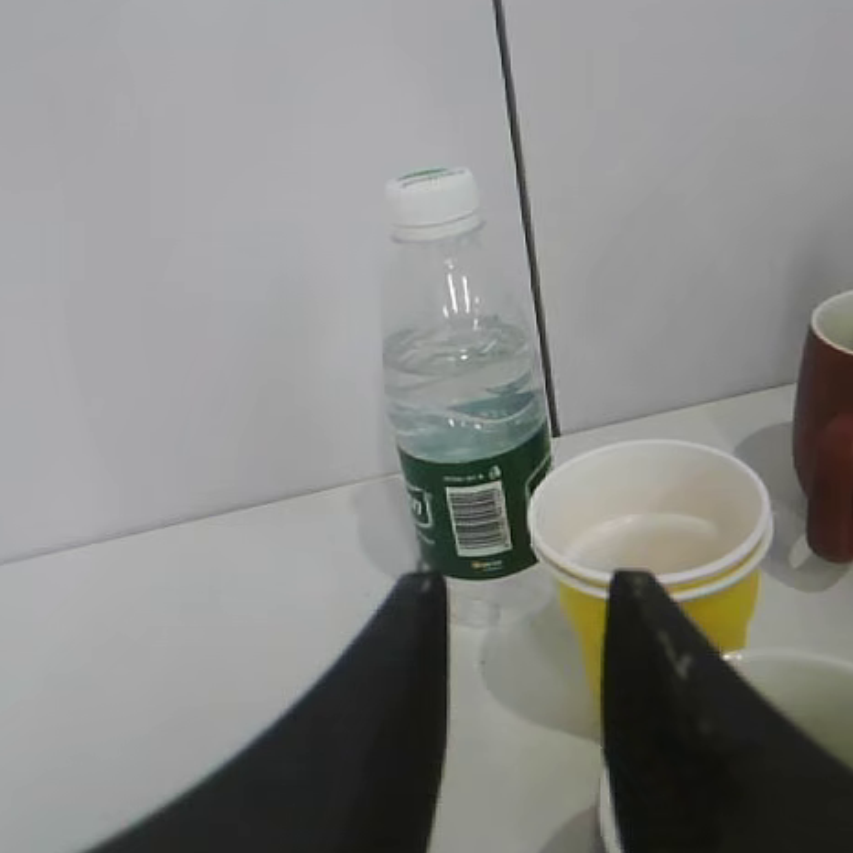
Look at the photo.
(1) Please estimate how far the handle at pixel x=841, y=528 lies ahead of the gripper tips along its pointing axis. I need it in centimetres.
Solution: 18.9 cm.
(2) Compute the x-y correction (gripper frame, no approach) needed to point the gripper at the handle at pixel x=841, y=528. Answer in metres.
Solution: Right by 0.118 m and down by 0.086 m.
